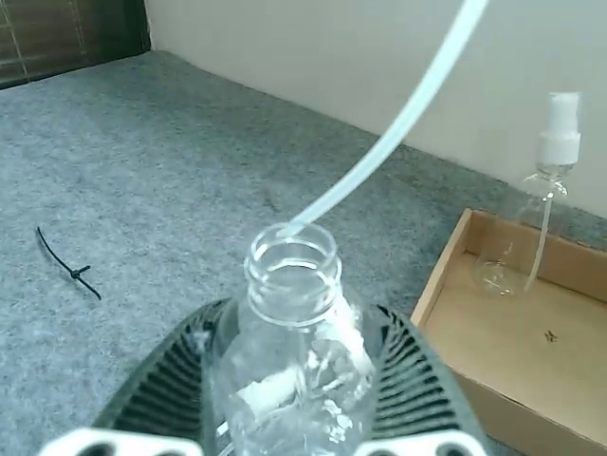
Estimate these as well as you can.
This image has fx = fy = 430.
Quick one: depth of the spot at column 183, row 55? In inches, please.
26.4

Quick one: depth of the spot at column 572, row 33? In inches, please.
14.2

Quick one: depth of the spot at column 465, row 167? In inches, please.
18.4

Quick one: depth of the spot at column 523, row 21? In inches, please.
14.9

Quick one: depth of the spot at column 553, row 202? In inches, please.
10.7

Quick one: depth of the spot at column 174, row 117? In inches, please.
20.7

